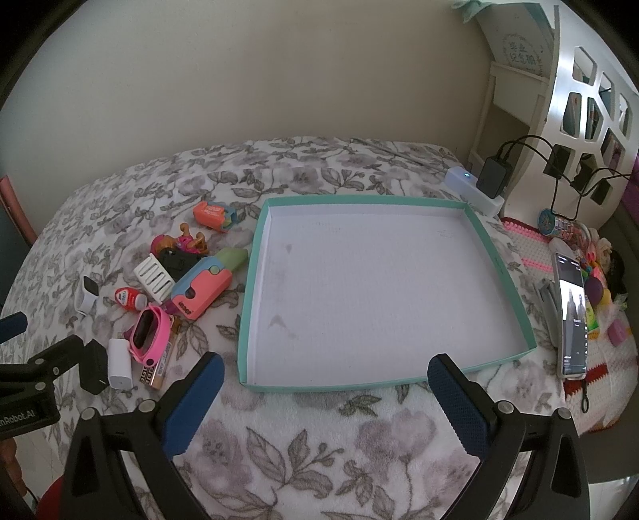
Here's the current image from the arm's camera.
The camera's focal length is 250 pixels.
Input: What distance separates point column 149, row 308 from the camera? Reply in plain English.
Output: The estimated depth of point column 149, row 308 from the camera is 21.2 cm.
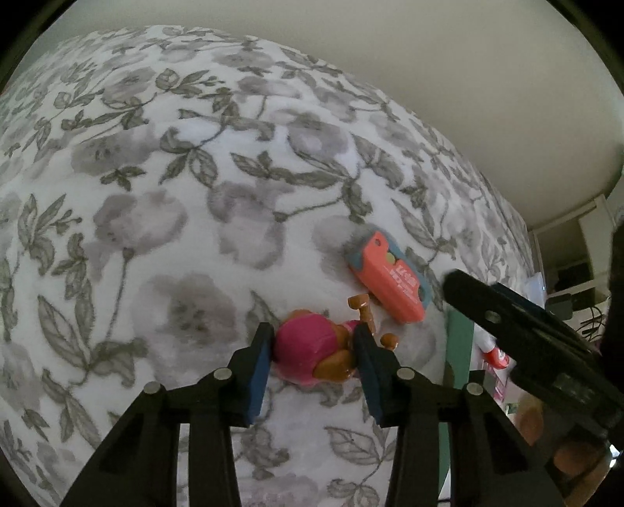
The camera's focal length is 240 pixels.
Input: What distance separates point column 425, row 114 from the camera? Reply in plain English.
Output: The estimated depth of point column 425, row 114 from the camera is 31.9 cm.
